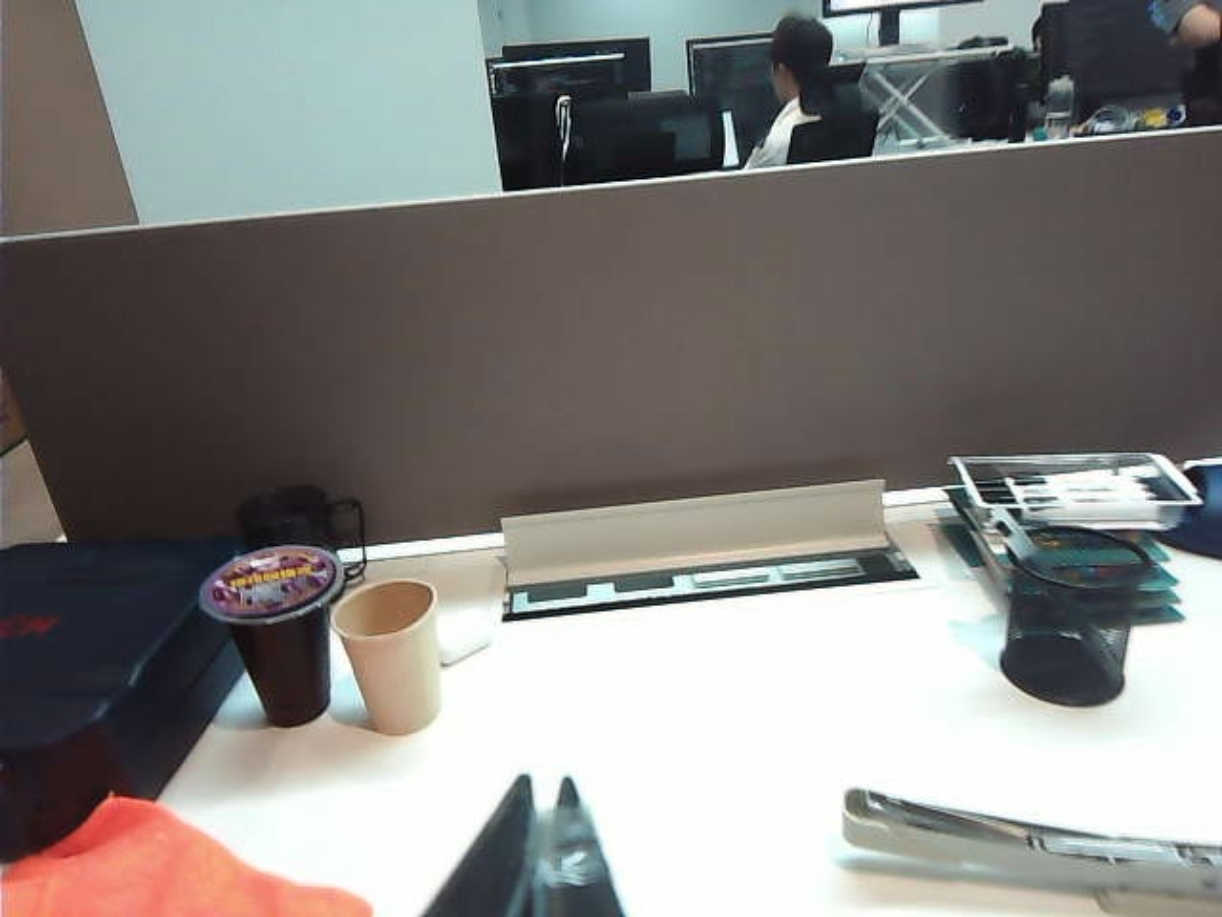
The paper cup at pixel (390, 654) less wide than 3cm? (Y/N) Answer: N
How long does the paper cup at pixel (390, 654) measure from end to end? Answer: 11cm
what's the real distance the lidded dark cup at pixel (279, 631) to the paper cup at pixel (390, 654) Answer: 8cm
